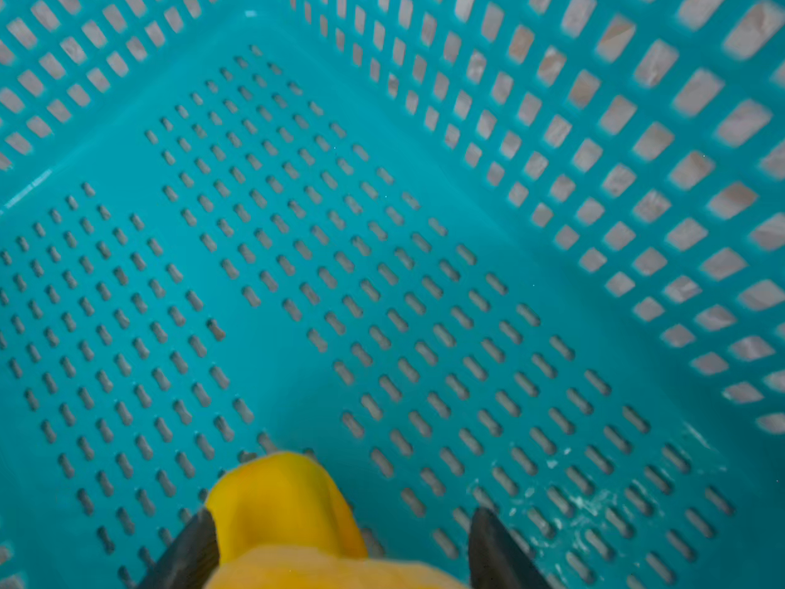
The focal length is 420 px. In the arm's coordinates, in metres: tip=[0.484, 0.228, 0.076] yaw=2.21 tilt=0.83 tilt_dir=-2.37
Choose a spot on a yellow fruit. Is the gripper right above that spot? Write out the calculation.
Yellow fruit: pixel (284, 499)
Going straight down, the gripper lands at: (358, 508)
Gap right in the image ≈ -0.016 m
Gap up in the image ≈ 0.005 m
Image right, in the arm's axes = (cos(yaw), sin(yaw)) = (cos(2.21), sin(2.21)) = (-0.597, 0.803)
Image up, in the arm's axes = (-sin(yaw), cos(yaw)) = (-0.803, -0.597)
Move = gap right × image right + gap up × image up = -0.016 × (-0.597, 0.803) + 0.005 × (-0.803, -0.597) = (0.006, -0.016) m
Target = tip + move = (0.484, 0.228) + (0.006, -0.016) = (0.490, 0.212) m
Length of the move = √(0.006² + (-0.016)²) = 0.017 m
Lined up (within 0.02 m)? 0.017 < 0.02, so yes
